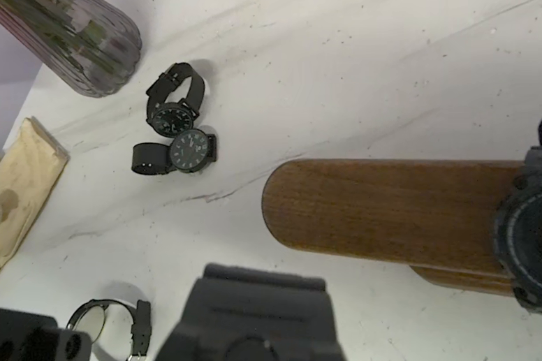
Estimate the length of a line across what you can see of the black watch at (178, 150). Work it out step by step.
Real span ≈ 8.2 cm
Opposite edges: (132, 153), (216, 149)
Span in pixels = √((216 - 132)² + (153 - 149)²) = 84 px
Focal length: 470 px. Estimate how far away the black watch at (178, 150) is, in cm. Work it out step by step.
Depth = focal length · real span / span in pixels = 470 · 8.2 / 84 = 45.9 cm
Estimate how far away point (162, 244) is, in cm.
42.4
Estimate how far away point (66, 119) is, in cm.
58.9
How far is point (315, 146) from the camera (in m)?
0.37
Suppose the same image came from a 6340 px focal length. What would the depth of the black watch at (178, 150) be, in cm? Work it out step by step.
Depth = focal length · real span / span in pixels = 6340 · 8.2 / 84 = 618.9 cm
